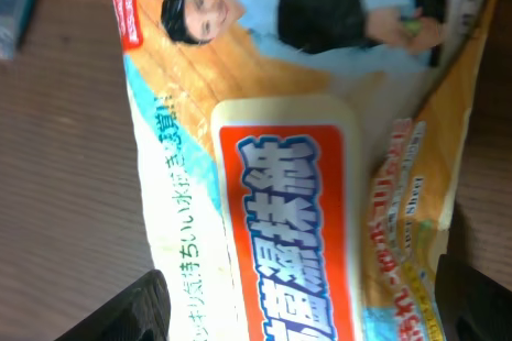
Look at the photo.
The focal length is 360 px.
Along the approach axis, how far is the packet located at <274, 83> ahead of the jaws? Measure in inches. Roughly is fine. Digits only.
1
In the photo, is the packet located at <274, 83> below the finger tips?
no
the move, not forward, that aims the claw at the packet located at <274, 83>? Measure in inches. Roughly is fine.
left 0 / up 2
